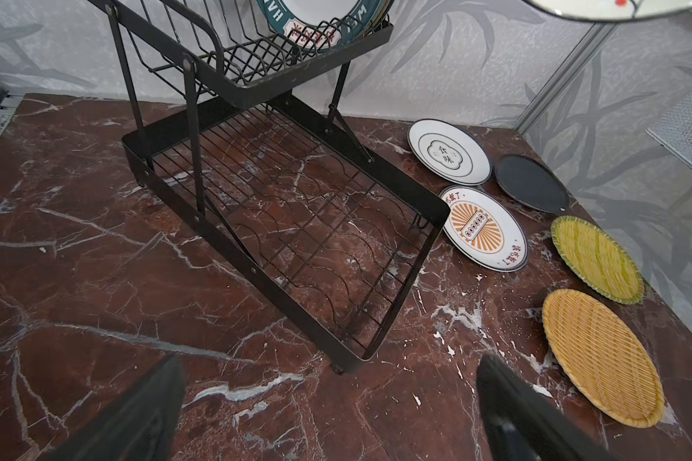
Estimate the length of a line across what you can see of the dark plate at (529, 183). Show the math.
Actual span ≈ 18.6 cm
Opposite edges: (494, 165), (572, 203)
Apparent span = sqrt((572 - 494)^2 + (203 - 165)^2) = 87 px
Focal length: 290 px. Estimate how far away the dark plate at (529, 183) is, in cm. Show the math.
Depth = focal length * actual span / apparent span = 290 * 18.6 / 87 = 62.0 cm
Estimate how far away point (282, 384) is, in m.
0.327
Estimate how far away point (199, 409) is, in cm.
29.6
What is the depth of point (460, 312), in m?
0.440
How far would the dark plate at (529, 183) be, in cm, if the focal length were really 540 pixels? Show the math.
Depth = focal length * actual span / apparent span = 540 * 18.6 / 87 = 115.4 cm
